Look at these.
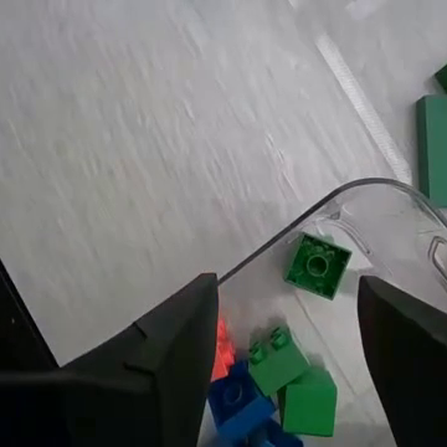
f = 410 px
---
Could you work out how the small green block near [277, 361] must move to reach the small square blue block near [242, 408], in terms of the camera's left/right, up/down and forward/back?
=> 0.8 inches to the left / 1.0 inches down / 0.3 inches back
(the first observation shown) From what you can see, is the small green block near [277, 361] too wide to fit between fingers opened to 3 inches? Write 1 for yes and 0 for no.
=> 0
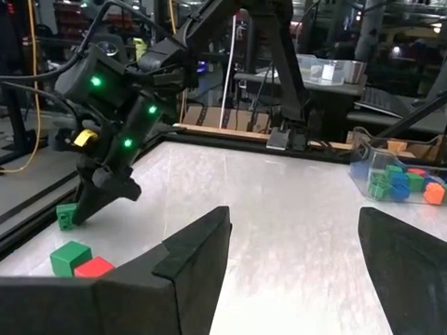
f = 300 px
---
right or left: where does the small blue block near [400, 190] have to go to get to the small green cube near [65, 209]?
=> Left
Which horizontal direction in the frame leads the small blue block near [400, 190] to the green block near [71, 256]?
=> Left
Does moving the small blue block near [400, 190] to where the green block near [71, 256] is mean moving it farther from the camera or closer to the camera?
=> Closer
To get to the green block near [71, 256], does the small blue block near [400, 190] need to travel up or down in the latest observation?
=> Down
